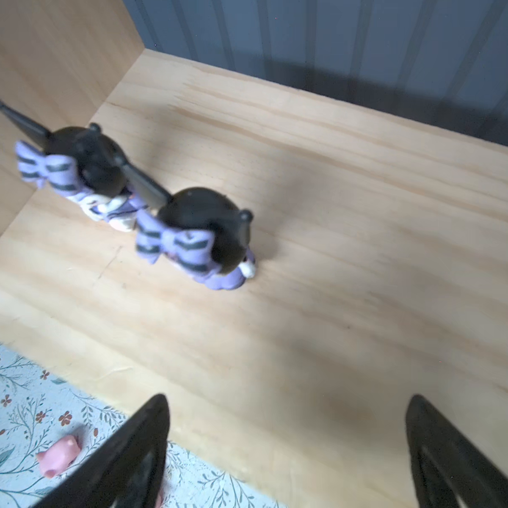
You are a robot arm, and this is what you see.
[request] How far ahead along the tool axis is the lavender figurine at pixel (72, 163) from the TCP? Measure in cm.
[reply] 5.9
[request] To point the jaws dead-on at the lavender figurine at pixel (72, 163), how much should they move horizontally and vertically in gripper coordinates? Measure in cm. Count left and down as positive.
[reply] (8.7, -6.3)
